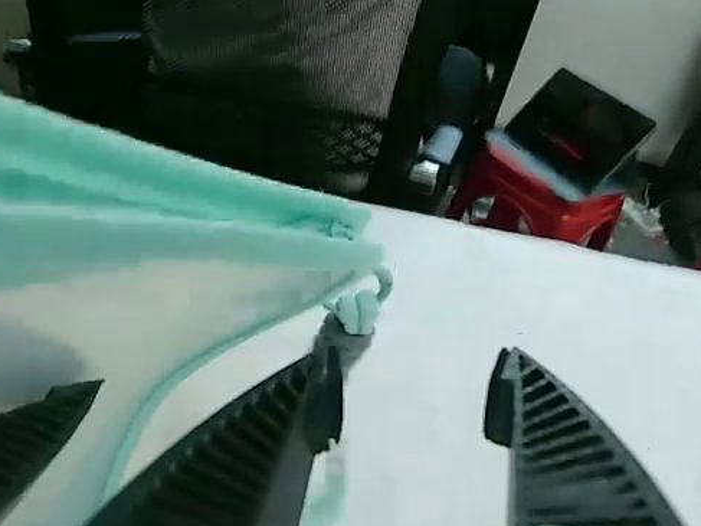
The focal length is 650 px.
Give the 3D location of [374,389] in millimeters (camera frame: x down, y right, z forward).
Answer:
(69, 13, 353)

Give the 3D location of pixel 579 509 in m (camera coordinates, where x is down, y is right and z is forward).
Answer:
(0.032, 0.030, 0.083)

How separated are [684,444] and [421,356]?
0.160m

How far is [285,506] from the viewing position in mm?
103

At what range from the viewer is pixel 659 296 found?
0.470 m

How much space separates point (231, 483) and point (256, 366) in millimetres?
258

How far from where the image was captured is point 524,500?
0.087 m

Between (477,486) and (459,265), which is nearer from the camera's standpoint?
(477,486)

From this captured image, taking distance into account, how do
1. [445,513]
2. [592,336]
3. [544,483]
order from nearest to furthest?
[544,483] < [445,513] < [592,336]

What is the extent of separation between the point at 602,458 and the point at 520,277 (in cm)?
36.7

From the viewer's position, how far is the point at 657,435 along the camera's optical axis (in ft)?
1.204

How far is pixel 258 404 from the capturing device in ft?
0.377

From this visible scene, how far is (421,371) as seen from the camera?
0.370 m

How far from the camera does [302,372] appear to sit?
0.125 meters

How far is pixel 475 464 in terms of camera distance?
33.0 cm

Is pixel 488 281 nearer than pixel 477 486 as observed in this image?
No

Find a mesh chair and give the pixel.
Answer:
[287,36]

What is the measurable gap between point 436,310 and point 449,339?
0.024 m
